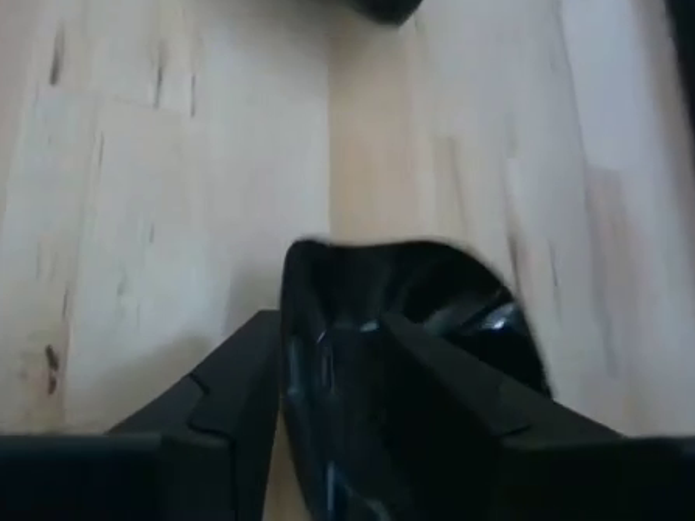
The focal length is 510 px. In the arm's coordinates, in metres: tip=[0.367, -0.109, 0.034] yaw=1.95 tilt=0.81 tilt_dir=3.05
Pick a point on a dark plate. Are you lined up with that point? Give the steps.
Dark plate: at (339, 297)
Where the gripper would land if lowered straight down: (299, 340)
Gap right in the picture ≈ 0.012 m
Gap up in the picture ≈ 0.011 m
Picture right, in the arm's axes = (cos(yaw), sin(yaw)) = (cos(1.95), sin(1.95)) = (-0.370, 0.929)
Picture up, in the arm's axes = (-sin(yaw), cos(yaw)) = (-0.929, -0.370)
Move = gap right × picture right + gap up × picture up = 0.012 × (-0.370, 0.929) + 0.011 × (-0.929, -0.370) = (-0.015, 0.007) m
New position = tip + move = (0.367, -0.109) + (-0.015, 0.007) = (0.352, -0.102) m
Distance to move = √((-0.015)² + 0.007²) = 0.017 m
Lined up (within 0.02 m)? 0.017 < 0.02, so yes
